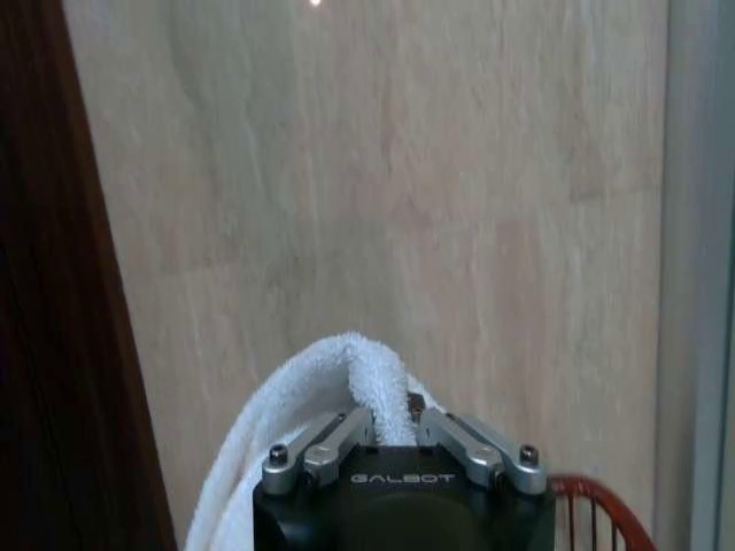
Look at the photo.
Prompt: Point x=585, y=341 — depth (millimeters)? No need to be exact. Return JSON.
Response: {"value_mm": 405}

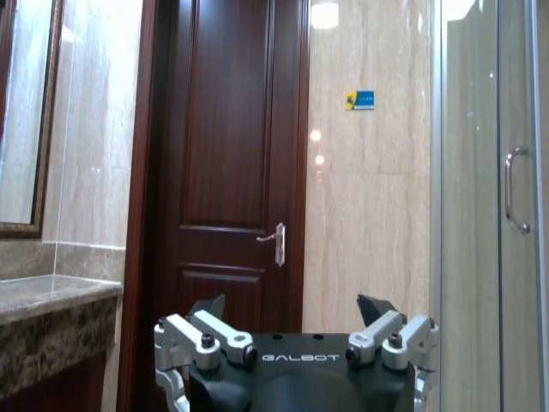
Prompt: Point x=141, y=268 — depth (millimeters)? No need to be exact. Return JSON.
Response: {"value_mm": 1277}

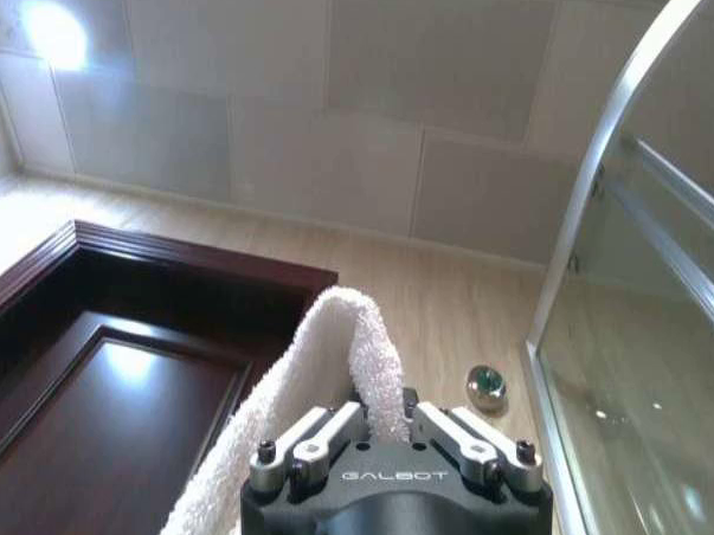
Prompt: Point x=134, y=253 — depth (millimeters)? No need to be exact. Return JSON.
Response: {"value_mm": 1100}

